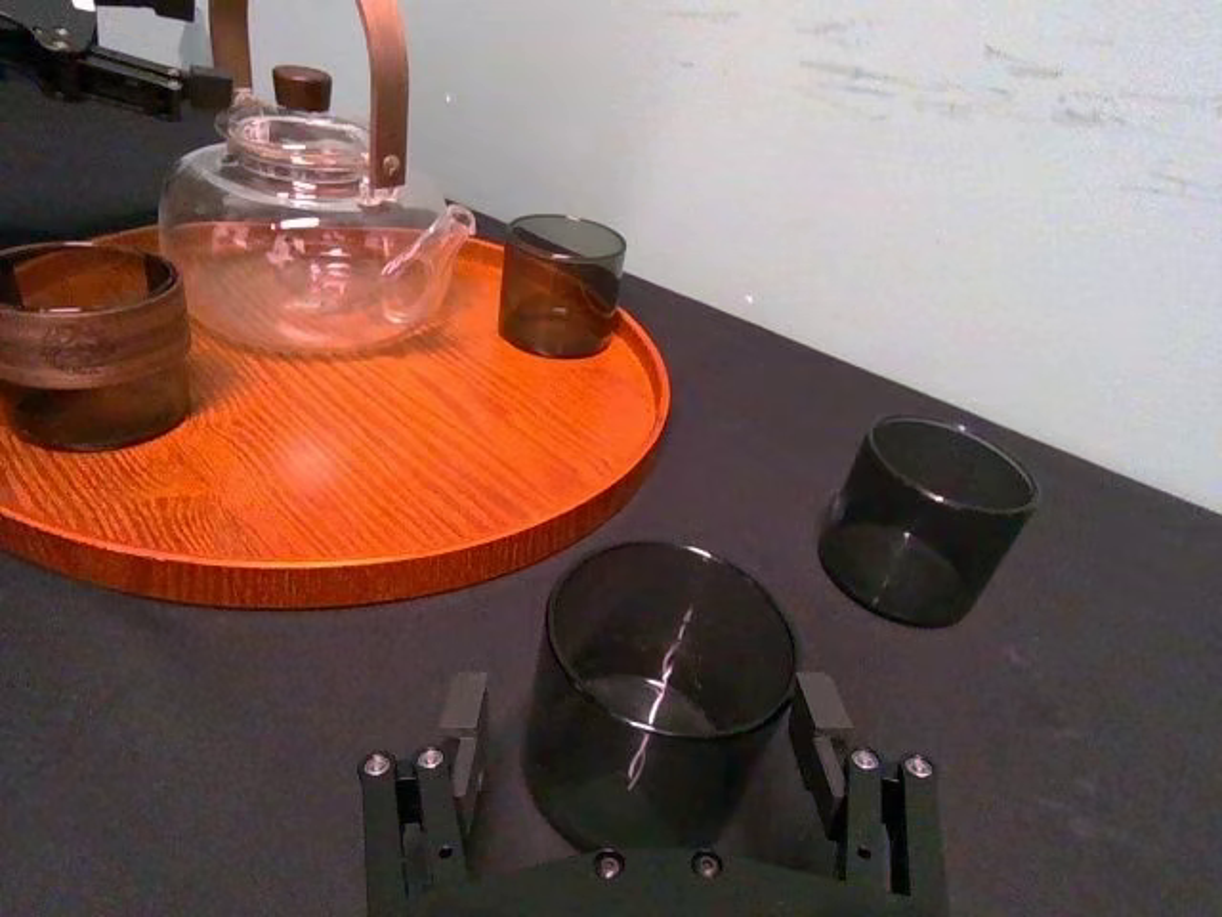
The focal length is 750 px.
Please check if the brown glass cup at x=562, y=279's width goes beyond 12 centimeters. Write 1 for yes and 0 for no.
0
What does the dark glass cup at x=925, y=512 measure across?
I'd estimate 6.2 centimeters.
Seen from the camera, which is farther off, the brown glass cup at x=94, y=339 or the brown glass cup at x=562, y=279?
I'd go with the brown glass cup at x=562, y=279.
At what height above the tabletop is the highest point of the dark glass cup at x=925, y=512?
Its top is 5.7 centimeters up.
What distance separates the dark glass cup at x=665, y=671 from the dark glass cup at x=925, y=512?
11.1 centimeters
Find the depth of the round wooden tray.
I'd estimate 32.4 centimeters.
